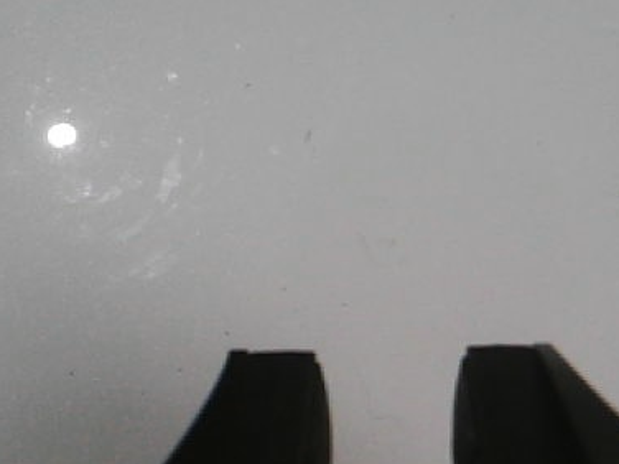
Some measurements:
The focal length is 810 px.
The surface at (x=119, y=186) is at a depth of 34.0cm.
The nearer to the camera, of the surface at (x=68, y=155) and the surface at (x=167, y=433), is the surface at (x=167, y=433).
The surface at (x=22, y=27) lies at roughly 37.2cm from the camera.
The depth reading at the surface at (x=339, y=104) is 36.9cm.
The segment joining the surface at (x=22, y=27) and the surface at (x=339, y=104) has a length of 14.6cm.
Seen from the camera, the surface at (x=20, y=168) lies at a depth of 34.0cm.
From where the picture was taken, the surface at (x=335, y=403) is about 30.9cm away.
